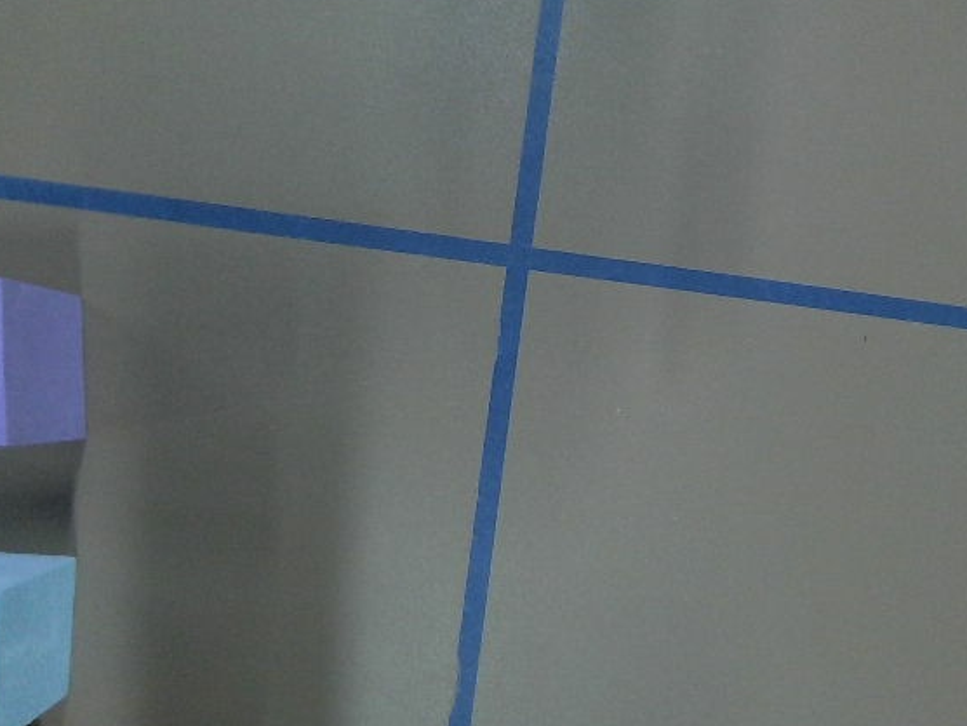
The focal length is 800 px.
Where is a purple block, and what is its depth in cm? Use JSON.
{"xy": [30, 326], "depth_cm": 30.2}
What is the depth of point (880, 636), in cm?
37.9
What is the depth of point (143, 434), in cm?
34.7
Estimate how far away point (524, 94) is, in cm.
35.7
